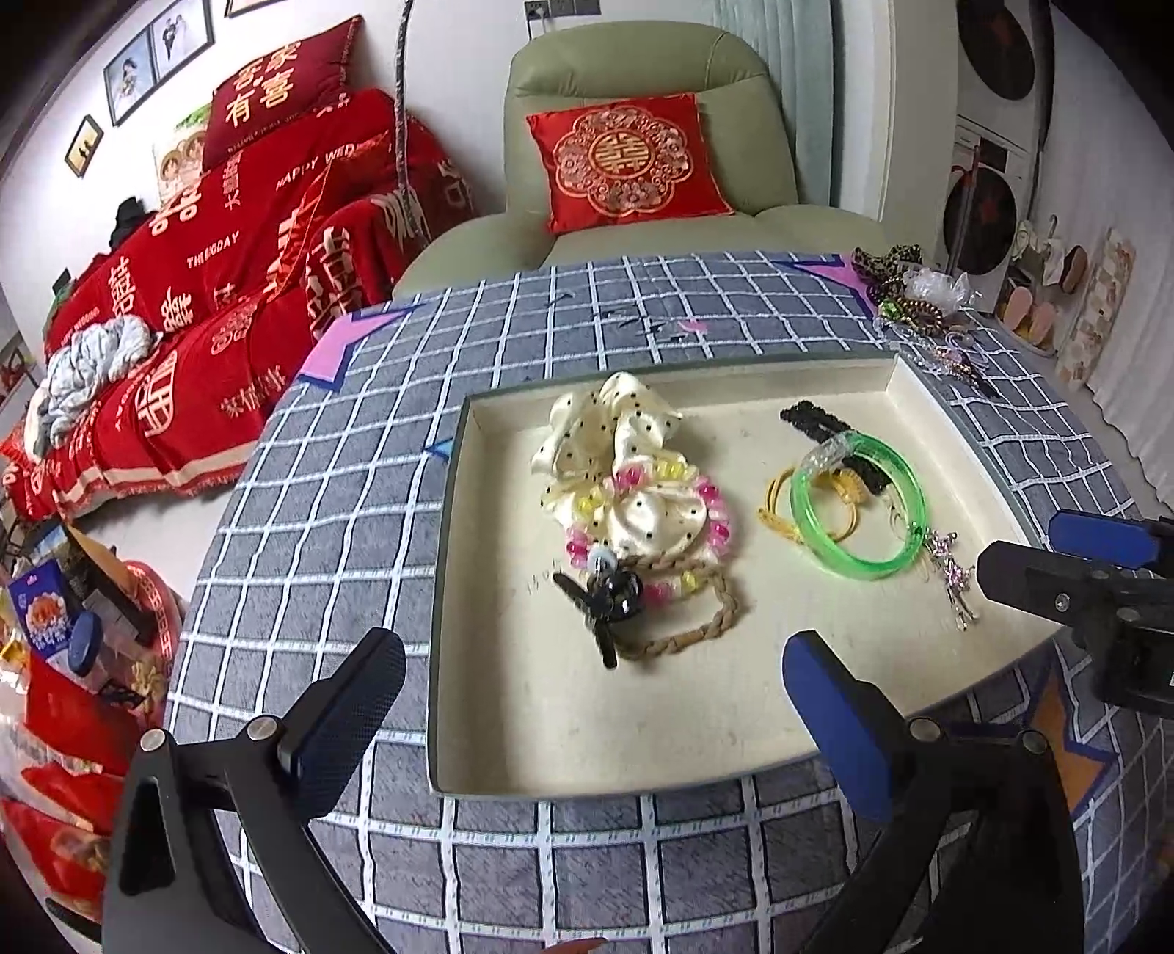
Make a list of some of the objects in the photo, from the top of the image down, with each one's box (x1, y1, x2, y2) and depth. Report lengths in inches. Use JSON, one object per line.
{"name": "red embroidered pillow", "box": [528, 93, 733, 234], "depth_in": 31.1}
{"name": "red embroidered pillow", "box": [269, 131, 395, 299], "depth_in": 29.0}
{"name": "white shallow box", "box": [427, 354, 1055, 798], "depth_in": 6.8}
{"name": "black braided hair tie", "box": [780, 400, 891, 496], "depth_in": 9.8}
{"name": "yellow hair tie", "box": [757, 467, 867, 545], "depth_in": 8.1}
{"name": "brown braided hair tie", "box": [615, 556, 739, 662], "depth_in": 7.5}

